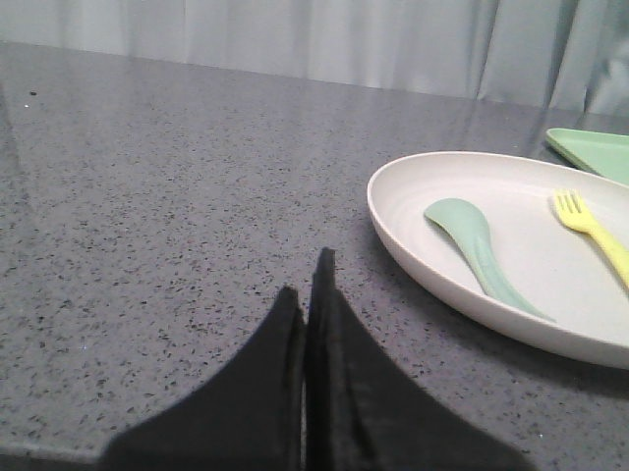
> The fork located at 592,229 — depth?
33.5 centimetres.
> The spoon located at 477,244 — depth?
29.3 centimetres.
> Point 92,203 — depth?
30.7 centimetres.
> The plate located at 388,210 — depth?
32.0 centimetres.
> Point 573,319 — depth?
25.2 centimetres.
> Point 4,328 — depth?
20.3 centimetres.
